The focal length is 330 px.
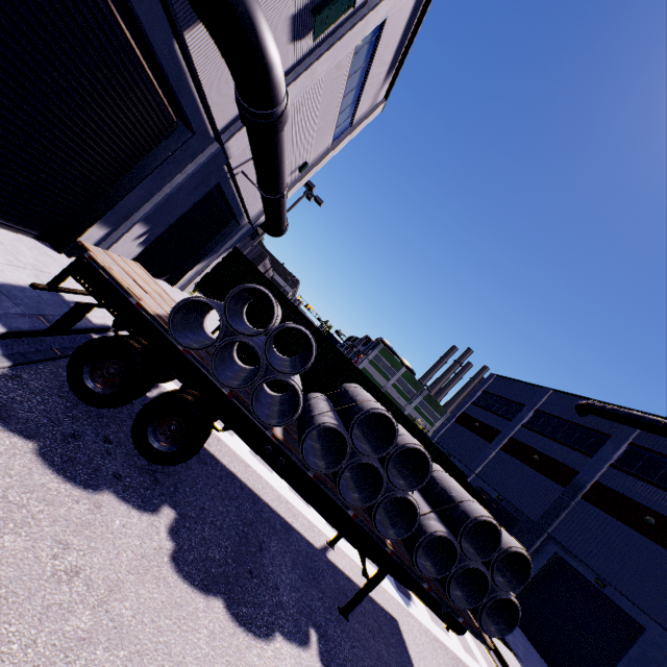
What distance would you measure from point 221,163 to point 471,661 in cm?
1602

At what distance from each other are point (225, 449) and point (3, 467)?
447 centimetres

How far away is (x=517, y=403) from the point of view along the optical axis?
31.2m

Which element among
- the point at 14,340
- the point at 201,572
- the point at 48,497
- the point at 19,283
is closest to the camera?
the point at 48,497

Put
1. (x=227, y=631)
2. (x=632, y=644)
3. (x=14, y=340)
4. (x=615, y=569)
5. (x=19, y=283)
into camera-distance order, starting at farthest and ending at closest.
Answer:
(x=615, y=569)
(x=632, y=644)
(x=19, y=283)
(x=14, y=340)
(x=227, y=631)

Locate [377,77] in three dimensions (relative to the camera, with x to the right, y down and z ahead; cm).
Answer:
(200, -1157, 1509)

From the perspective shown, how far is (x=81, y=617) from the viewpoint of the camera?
112 inches

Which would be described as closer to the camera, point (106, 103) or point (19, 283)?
point (19, 283)

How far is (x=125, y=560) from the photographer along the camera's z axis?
11.7ft

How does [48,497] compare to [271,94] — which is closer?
[48,497]

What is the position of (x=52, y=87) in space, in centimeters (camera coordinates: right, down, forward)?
(-451, -396, 536)

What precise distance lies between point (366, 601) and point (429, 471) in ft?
12.2

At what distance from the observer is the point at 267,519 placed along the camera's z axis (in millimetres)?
6562

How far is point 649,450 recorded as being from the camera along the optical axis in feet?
65.0

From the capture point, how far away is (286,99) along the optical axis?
24.2 ft

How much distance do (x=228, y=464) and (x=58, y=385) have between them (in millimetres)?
3495

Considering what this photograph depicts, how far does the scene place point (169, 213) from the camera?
33.0ft

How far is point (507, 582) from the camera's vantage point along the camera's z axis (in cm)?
630

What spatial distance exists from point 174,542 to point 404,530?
3.76 m

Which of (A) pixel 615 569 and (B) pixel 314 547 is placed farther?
(A) pixel 615 569

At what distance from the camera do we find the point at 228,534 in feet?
17.3

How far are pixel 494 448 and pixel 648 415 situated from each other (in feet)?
35.5

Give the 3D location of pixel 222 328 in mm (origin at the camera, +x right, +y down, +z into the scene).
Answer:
(-1751, -74, 5262)
